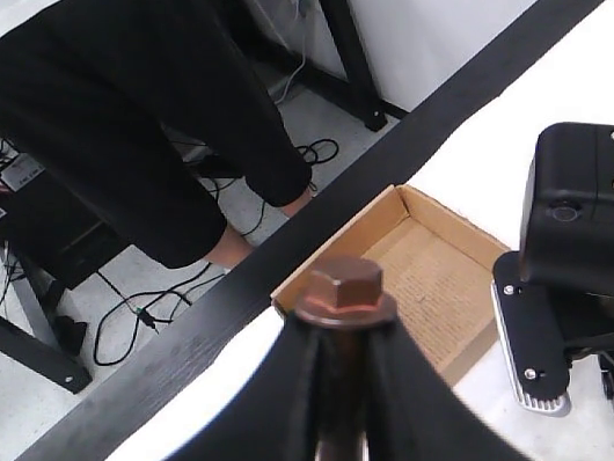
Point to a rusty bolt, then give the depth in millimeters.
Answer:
[343,287], 103 millimeters

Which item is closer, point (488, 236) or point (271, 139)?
point (488, 236)

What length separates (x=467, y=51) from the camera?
118.7 centimetres

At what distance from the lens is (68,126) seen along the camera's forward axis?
0.741m

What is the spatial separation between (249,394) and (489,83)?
1.957 ft

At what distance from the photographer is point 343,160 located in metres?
1.714

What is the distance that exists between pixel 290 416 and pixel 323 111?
6.114ft

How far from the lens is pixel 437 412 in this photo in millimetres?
80

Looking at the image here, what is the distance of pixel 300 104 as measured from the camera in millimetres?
1964

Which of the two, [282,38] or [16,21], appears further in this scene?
[282,38]

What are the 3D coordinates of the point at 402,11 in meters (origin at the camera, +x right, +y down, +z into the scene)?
(0.215, -0.495, 1.256)

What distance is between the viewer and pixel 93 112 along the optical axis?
2.466 feet

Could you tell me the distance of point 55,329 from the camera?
1.660 meters

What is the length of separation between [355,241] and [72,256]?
1.417 metres

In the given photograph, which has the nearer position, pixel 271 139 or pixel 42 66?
pixel 42 66

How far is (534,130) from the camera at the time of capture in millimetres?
548

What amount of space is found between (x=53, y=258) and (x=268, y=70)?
0.967m

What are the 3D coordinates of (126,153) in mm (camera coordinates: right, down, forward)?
(-255, -110, 820)
